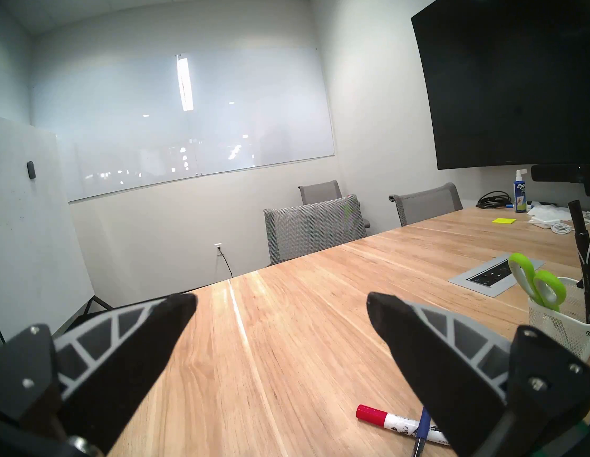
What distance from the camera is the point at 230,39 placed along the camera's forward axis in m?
2.35

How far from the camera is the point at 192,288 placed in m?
2.50

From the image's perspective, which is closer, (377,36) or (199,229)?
(377,36)

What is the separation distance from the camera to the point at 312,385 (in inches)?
13.81

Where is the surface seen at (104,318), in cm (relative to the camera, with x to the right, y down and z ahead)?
(-6.0, 2.9, 7.2)

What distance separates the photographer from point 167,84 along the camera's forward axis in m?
2.21

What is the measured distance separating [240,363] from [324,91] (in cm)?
291.3

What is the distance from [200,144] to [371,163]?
1.62m

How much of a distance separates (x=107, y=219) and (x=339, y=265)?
7.650 ft

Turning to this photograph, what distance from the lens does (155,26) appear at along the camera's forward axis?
2.10 meters

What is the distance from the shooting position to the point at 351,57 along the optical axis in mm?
2187

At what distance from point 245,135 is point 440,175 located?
5.847ft

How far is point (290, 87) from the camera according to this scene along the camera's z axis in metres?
2.60

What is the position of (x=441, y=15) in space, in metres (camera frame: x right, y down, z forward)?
(0.802, -1.150, 1.158)

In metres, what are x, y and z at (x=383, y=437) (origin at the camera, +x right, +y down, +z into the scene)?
(0.100, 0.230, 0.251)

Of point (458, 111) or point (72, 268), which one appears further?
point (72, 268)

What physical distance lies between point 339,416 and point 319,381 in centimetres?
6.6

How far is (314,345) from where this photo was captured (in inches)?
17.37

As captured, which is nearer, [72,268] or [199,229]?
[72,268]

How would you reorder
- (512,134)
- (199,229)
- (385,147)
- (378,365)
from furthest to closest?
(199,229), (385,147), (512,134), (378,365)

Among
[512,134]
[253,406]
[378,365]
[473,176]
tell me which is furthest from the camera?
[473,176]

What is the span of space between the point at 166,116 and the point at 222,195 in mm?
917

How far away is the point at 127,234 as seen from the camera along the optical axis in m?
2.25
